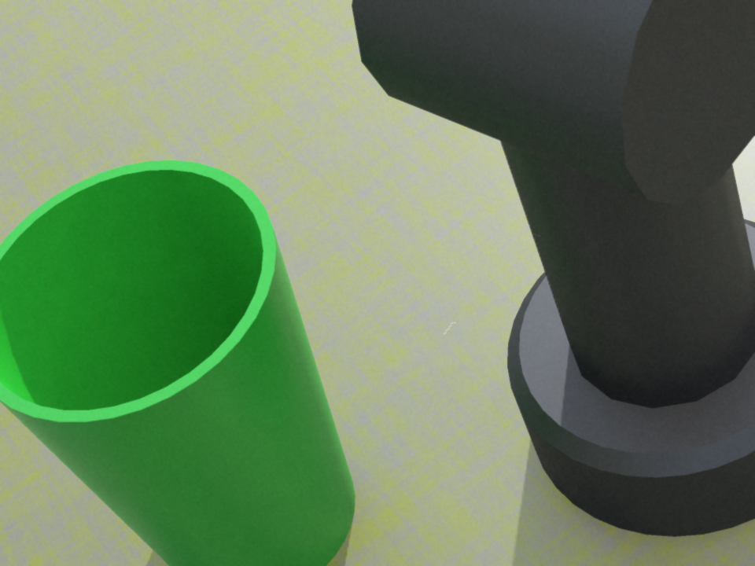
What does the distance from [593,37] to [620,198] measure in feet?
0.183

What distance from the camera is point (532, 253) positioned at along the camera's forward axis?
1.776ft

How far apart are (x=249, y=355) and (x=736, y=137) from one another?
116mm

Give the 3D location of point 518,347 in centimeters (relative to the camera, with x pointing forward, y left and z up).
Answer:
(47.8, -3.5, -1.6)

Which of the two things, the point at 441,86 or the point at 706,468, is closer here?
the point at 441,86

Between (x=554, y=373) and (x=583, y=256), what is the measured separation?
6.0 cm

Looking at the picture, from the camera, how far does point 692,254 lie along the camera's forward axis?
416 millimetres

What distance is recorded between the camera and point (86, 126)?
0.628 meters

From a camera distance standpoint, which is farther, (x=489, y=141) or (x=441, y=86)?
(x=489, y=141)

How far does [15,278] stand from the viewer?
0.457 metres

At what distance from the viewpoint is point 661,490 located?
1.481 feet

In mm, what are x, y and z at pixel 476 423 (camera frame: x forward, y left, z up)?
(510, -26, -37)

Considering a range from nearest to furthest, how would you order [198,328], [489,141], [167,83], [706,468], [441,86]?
[441,86] → [706,468] → [198,328] → [489,141] → [167,83]

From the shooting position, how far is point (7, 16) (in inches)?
26.63

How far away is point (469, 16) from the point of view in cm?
36.7

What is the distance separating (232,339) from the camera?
41.6 centimetres

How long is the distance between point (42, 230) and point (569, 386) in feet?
0.434

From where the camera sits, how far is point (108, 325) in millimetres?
483

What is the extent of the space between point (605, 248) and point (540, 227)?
0.017 m

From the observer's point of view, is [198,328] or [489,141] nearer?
[198,328]

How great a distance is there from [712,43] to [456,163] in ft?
0.689

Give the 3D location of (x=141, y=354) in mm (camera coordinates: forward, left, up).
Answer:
(494, 61, -19)

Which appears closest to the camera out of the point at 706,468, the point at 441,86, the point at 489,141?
the point at 441,86
